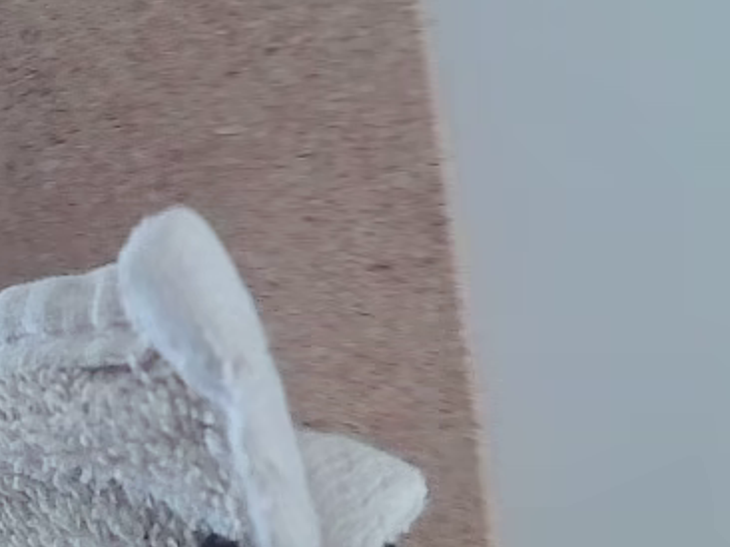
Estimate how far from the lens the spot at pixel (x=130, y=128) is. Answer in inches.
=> About 6.1 inches.
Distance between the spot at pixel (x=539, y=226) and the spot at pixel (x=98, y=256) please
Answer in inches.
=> About 2.5 inches.
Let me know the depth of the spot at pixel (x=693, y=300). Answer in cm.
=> About 13.3 centimeters.
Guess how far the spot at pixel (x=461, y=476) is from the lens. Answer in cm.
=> About 14.3 centimeters.
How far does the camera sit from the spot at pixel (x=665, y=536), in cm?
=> About 13.5 centimeters.
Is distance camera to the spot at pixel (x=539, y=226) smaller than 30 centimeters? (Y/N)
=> Y.
